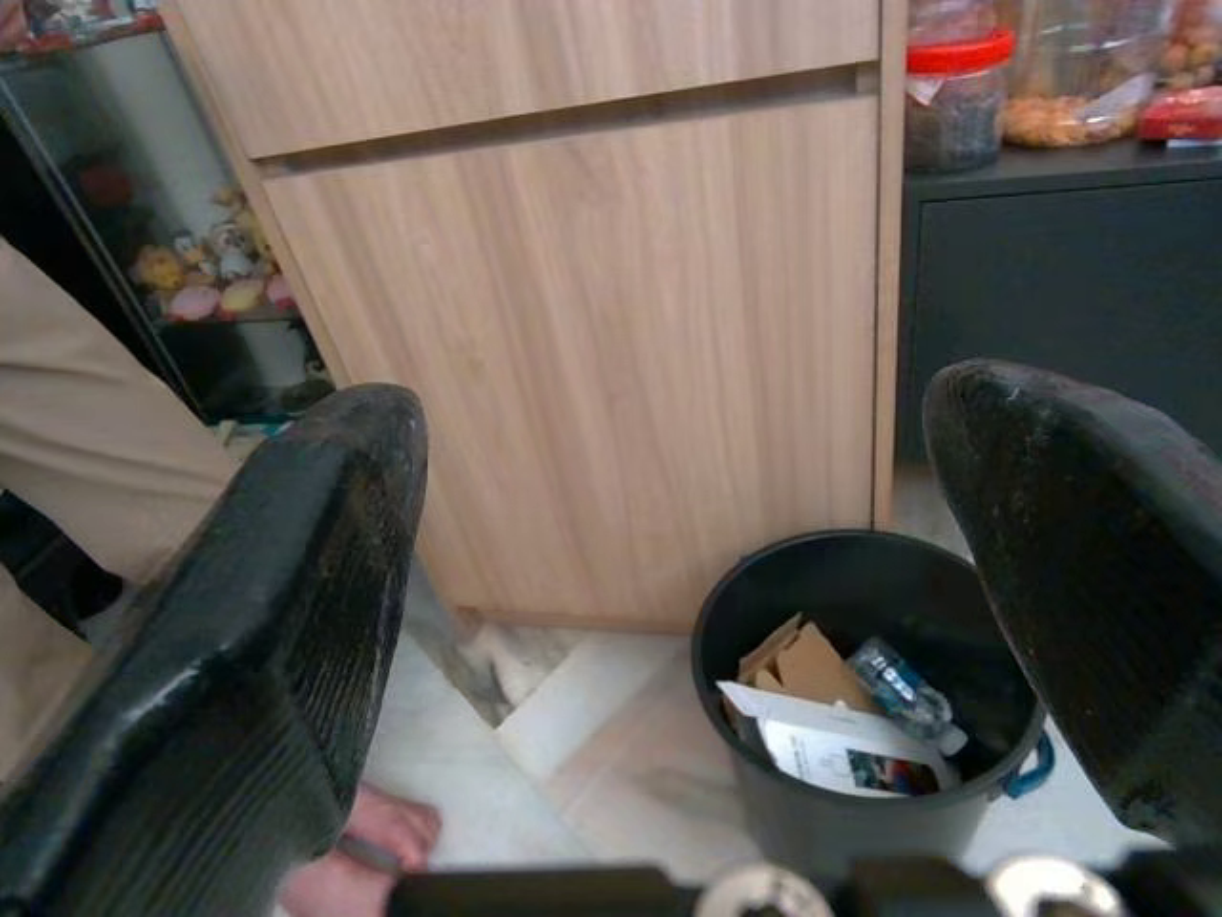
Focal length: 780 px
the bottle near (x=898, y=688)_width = 5 cm
